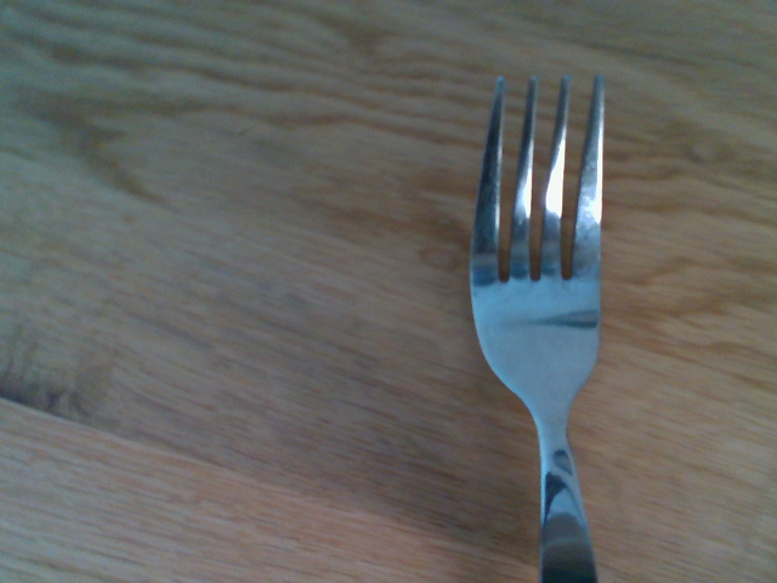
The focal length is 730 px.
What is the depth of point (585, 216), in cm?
16.4
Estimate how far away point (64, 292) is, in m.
0.166
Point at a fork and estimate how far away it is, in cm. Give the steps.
Position in the image: (538, 329)
Edges: (476, 327), (599, 329)
Size in pixels = sqrt((599 - 476)^2 + (329 - 327)^2) = 123 px
Physical size: about 2.7 cm
Depth = focal length * physical size / size in pixels = 730 * 2.7 / 123 = 16.0 cm
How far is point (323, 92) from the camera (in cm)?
16.6
